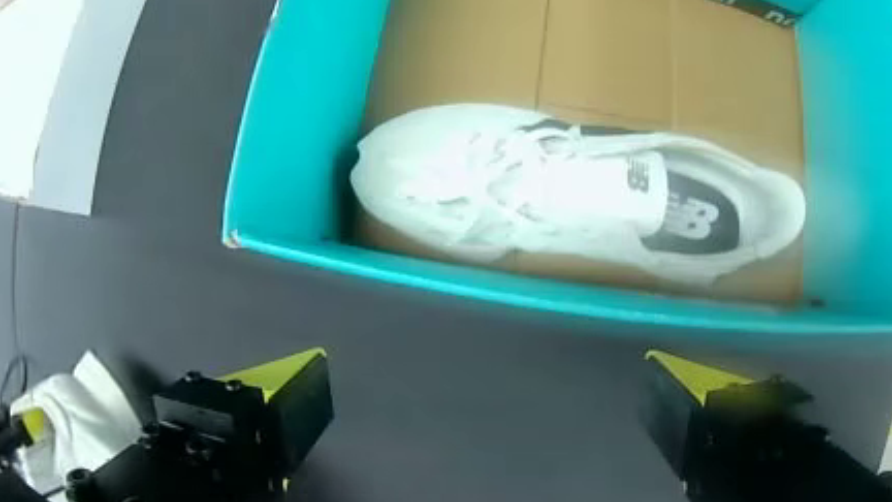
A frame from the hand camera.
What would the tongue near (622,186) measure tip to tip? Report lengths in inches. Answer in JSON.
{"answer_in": 3.0}
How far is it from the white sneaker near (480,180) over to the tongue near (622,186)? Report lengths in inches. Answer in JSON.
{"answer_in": 3.1}
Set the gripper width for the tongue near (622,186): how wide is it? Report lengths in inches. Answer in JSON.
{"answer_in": 1.4}
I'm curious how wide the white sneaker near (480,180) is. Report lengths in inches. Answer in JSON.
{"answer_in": 2.8}
